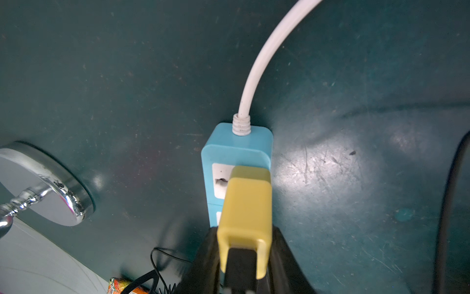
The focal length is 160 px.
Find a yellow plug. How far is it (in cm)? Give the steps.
Position in the image: (245, 225)
Edge pixels: (221, 216), (272, 225)
Size in pixels = √((272 − 221)² + (225 − 216)²) = 52 px
Physical size ≈ 2.3 cm
Depth = focal length × physical size ÷ size in pixels = 160 × 2.3 ÷ 52 = 7.1 cm
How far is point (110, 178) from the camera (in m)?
0.226
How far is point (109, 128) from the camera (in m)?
0.180
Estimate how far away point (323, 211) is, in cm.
15.7
